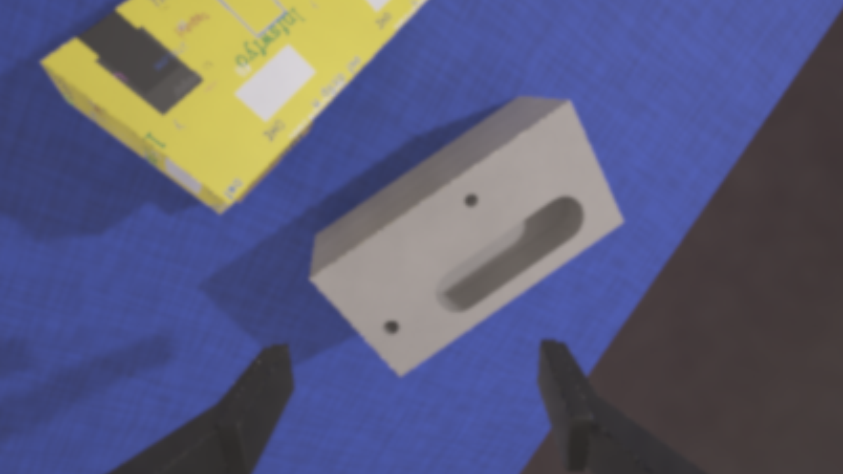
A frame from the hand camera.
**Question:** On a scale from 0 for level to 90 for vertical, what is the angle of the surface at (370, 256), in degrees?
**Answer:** 1

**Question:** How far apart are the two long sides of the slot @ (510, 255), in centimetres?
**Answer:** 3

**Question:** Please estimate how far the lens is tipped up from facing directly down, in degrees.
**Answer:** 23

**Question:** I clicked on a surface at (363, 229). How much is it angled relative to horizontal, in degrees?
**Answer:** 89

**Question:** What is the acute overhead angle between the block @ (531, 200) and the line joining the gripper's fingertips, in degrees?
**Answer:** 32

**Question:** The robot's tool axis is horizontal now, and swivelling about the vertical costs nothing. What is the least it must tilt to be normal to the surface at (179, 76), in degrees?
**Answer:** 62

